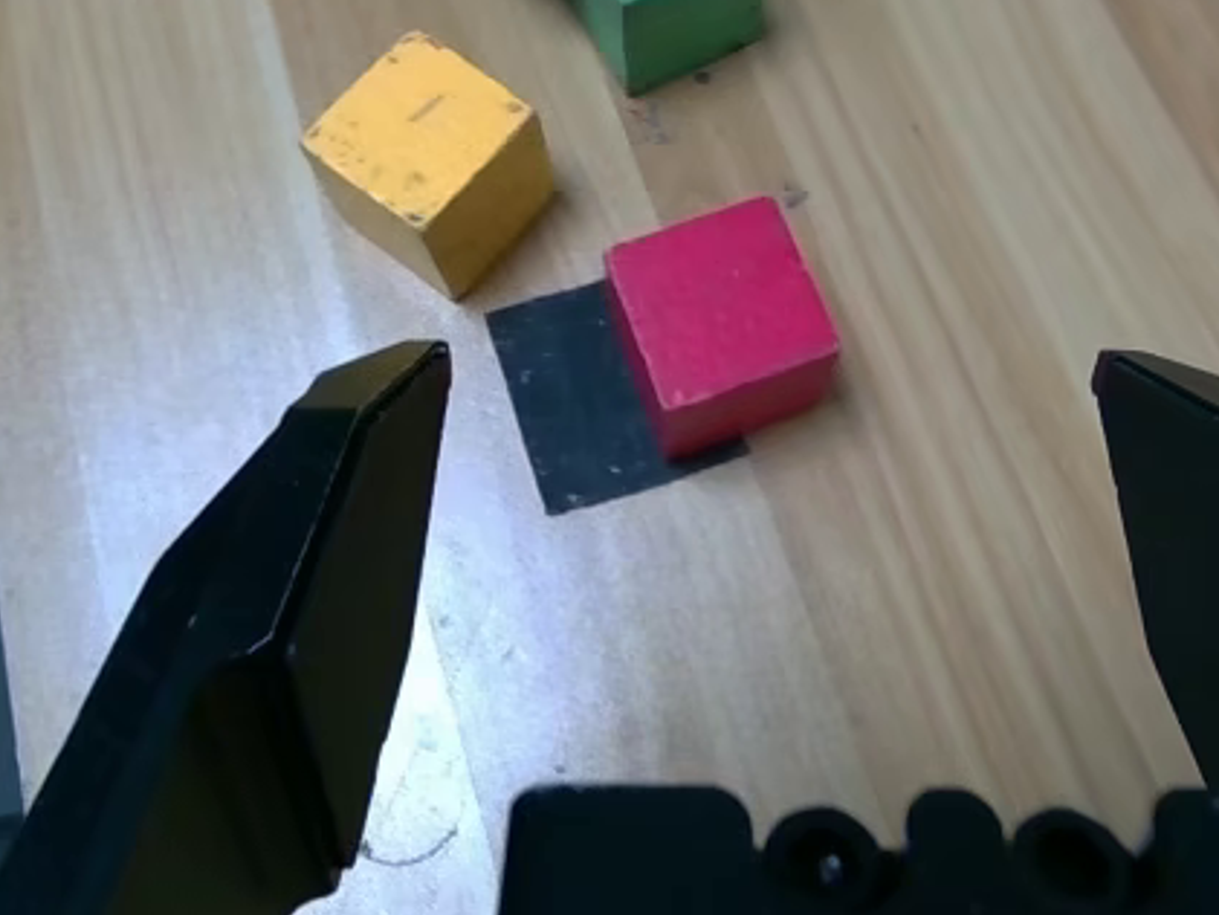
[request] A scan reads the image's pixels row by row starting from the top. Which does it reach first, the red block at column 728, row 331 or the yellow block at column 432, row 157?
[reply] the yellow block
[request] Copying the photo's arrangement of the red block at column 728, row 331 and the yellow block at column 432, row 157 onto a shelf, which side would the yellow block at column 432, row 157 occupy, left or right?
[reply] left
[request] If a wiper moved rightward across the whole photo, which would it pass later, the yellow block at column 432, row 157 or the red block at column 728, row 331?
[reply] the red block
